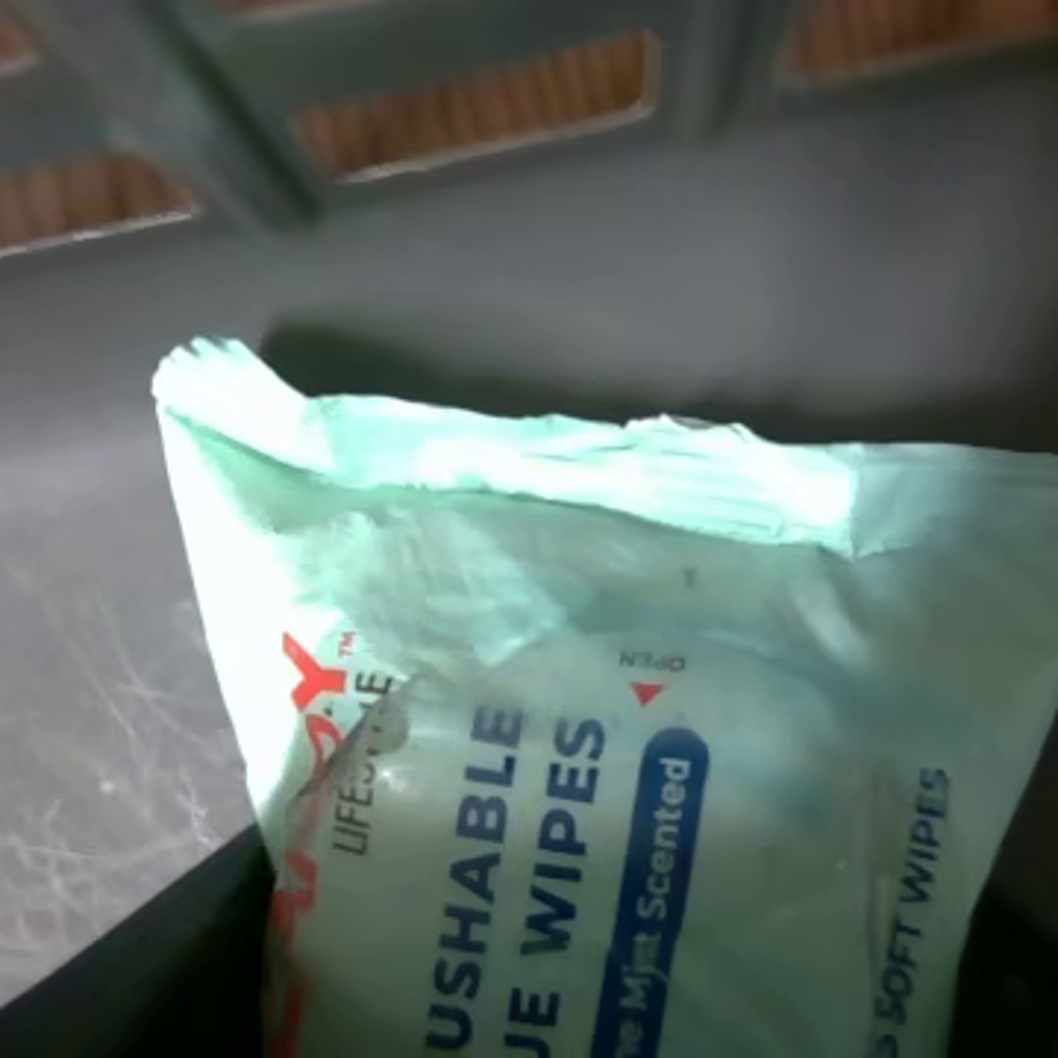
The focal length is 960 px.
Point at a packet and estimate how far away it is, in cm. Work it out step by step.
Position in the image: (642, 662)
Opposite edges: (225, 695), (1014, 805)
Apparent size = sqrt((1014 - 225)^2 + (805 - 695)^2) = 797 px
Real size ≈ 6.1 cm
Depth = focal length * real size / apparent size = 960 * 6.1 / 797 = 7.3 cm
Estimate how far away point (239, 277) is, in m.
0.10
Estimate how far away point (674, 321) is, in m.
0.10
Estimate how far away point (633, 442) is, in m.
0.08
